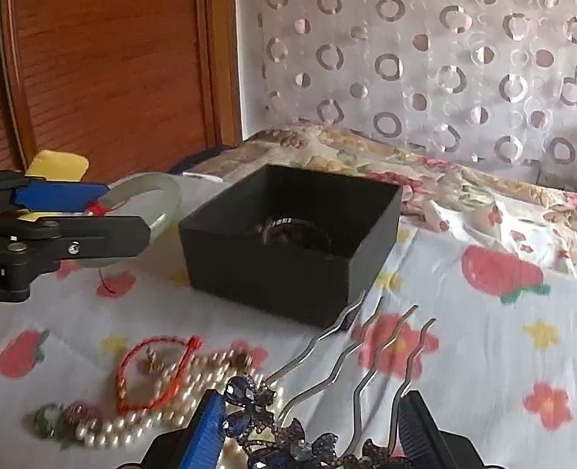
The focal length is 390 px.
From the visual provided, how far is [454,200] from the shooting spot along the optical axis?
1039 mm

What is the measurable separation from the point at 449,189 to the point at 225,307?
100.1 cm

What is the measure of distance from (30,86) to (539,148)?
2072mm

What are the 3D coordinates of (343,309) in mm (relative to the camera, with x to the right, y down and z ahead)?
(34, 45, 233)

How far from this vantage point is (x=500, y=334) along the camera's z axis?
0.236 m

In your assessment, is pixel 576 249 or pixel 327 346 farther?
pixel 576 249

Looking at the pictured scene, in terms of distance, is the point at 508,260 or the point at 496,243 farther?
the point at 496,243

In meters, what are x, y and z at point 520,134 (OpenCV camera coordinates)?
(1.142, -0.552, 1.690)

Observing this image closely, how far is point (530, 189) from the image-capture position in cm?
110.3

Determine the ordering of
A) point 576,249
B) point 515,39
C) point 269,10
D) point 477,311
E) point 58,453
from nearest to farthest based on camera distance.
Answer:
point 58,453 < point 477,311 < point 576,249 < point 515,39 < point 269,10

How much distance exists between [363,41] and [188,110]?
3.628 feet

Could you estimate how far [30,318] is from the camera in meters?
0.275

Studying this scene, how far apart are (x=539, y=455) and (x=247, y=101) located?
2.432 metres

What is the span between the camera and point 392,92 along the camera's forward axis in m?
1.934

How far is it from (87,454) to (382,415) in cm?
16.8

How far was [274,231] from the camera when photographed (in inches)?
12.49

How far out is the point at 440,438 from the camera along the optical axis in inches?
3.15

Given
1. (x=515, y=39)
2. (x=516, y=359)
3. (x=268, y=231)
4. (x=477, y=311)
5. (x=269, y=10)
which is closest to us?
(x=516, y=359)

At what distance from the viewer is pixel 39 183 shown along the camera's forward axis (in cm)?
20.2

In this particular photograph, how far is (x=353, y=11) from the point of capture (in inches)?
71.43

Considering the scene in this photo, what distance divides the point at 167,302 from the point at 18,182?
144 millimetres

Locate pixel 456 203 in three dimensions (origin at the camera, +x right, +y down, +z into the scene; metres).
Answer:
(0.462, -0.099, 1.021)

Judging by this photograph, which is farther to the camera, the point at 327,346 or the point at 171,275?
the point at 171,275
